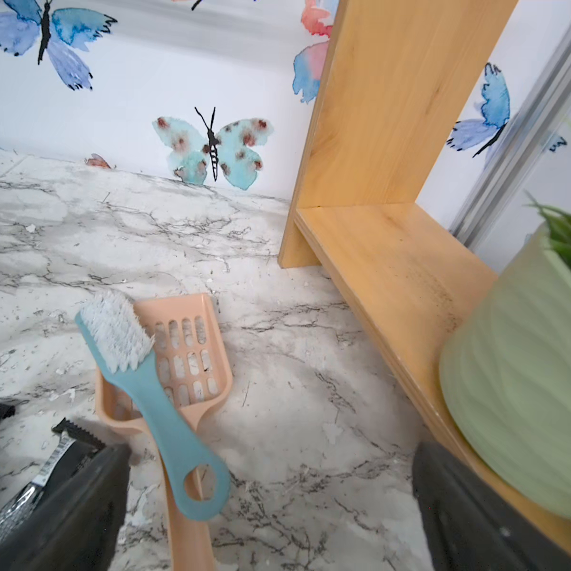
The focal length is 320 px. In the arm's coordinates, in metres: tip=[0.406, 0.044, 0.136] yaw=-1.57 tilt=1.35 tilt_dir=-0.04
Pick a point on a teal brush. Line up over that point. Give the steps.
Teal brush: at (147, 396)
Where the gripper would land: (226, 570)
Offset right in the image ~ -0.060 m
Offset up in the image ~ 0.072 m
Image right, in the arm's axes = (cos(yaw), sin(yaw)) = (cos(-1.57), sin(-1.57)) = (0.001, -1.000)
Image up, in the arm's axes = (-sin(yaw), cos(yaw)) = (1.000, 0.001)
Move = offset right * image right + offset up * image up = -0.060 * (0.001, -1.000) + 0.072 * (1.000, 0.001) = (0.072, 0.060) m
New position = tip + move = (0.406, 0.044) + (0.072, 0.060) = (0.478, 0.104) m
Length of the move = sqrt(0.072**2 + 0.060**2) = 0.094 m
Lined up before moving (within 0.02 m)? 0.094 >= 0.02, so no
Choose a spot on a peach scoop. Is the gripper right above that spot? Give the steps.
Peach scoop: at (192, 355)
Where the gripper would land: (226, 570)
Offset right in the image ~ -0.040 m
Offset up in the image ~ 0.124 m
Image right, in the arm's axes = (cos(yaw), sin(yaw)) = (cos(-1.57), sin(-1.57)) = (0.001, -1.000)
Image up, in the arm's axes = (-sin(yaw), cos(yaw)) = (1.000, 0.001)
Move = offset right * image right + offset up * image up = -0.040 * (0.001, -1.000) + 0.124 * (1.000, 0.001) = (0.124, 0.040) m
New position = tip + move = (0.406, 0.044) + (0.124, 0.040) = (0.530, 0.084) m
Length of the move = sqrt(0.124**2 + 0.040**2) = 0.130 m
Lined up (within 0.02 m)? 0.130 >= 0.02, so no
